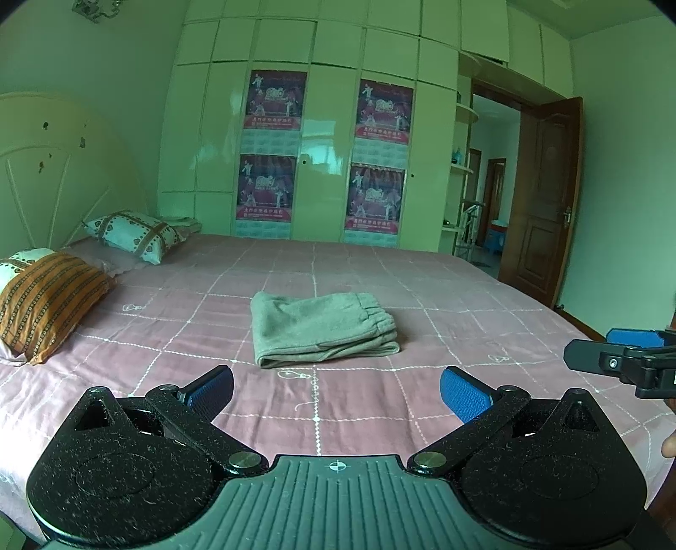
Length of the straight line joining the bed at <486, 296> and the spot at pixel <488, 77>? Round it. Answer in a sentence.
The actual distance between the bed at <486, 296> and the spot at pixel <488, 77> is close to 2.4m.

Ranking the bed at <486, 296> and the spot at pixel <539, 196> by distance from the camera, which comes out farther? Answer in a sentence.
Of the bed at <486, 296> and the spot at pixel <539, 196>, the camera is farther from the spot at pixel <539, 196>.

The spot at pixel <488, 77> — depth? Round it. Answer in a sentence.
Relative to the camera, the spot at pixel <488, 77> sits at a depth of 2.1m.

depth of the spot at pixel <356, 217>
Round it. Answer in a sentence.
The distance between the lens and the spot at pixel <356, 217> is 2.1m.

